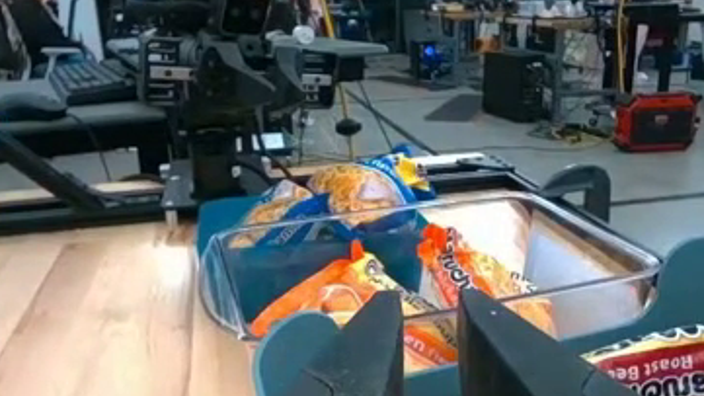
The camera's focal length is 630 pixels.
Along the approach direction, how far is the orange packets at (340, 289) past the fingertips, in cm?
Approximately 25.5cm.
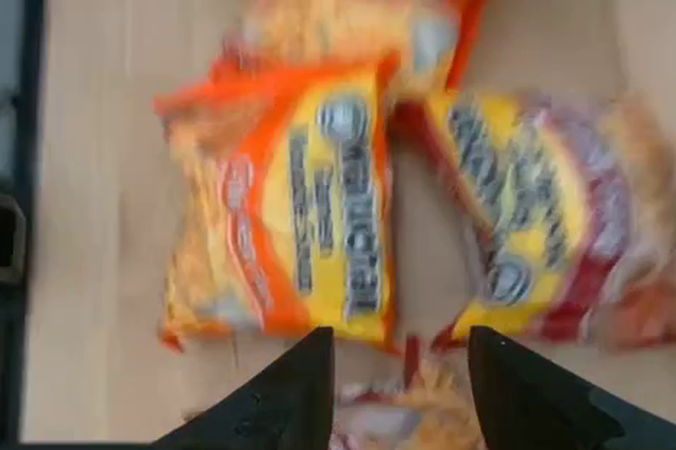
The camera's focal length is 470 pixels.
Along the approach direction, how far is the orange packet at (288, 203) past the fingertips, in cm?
Approximately 8.9cm.
